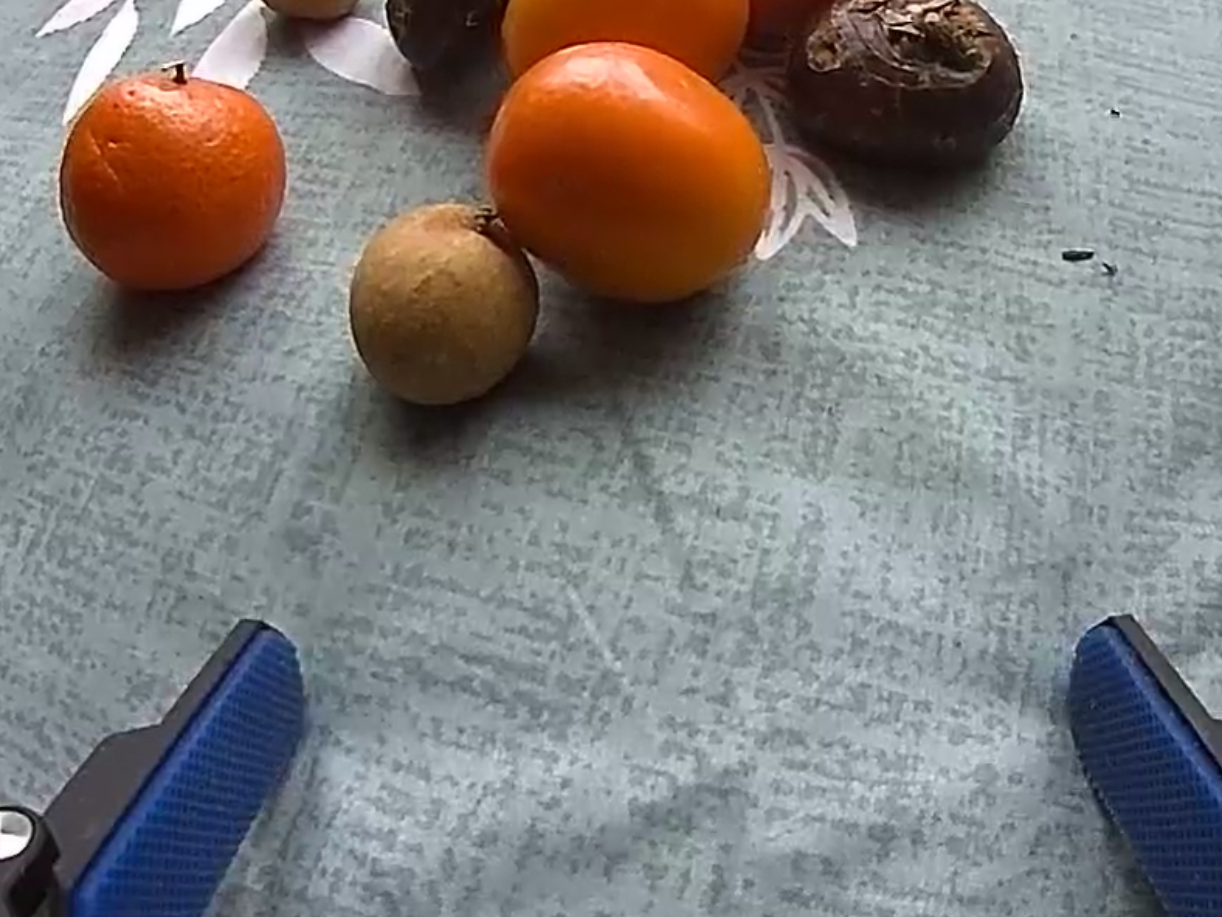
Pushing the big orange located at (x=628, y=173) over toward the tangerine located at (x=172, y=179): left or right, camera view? left
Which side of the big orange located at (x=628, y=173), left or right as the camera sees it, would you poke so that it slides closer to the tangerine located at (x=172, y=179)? right
